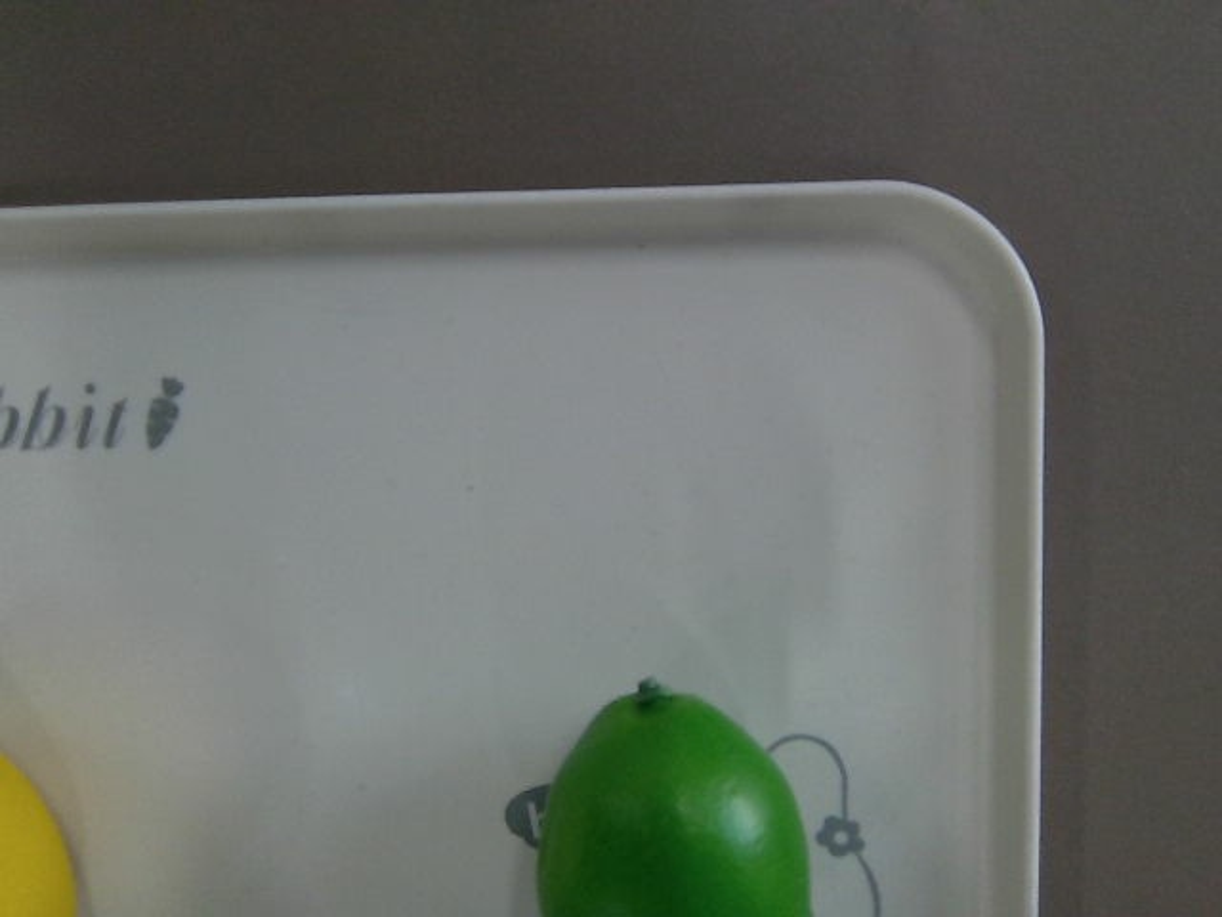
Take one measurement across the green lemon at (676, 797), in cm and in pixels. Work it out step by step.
Actual size ≈ 5.1 cm
Endpoints: (548, 797), (793, 797)
Size in the image = 793 − 548 = 245 px
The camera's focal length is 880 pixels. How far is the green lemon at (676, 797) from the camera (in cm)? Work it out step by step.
Depth = focal length × actual size / size in the image = 880 × 5.1 / 245 = 18.3 cm
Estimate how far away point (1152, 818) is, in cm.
20.2
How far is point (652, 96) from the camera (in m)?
0.197
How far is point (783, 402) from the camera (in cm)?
19.9
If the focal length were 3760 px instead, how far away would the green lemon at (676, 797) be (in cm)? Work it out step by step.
Depth = focal length × actual size / size in the image = 3760 × 5.1 / 245 = 78.3 cm
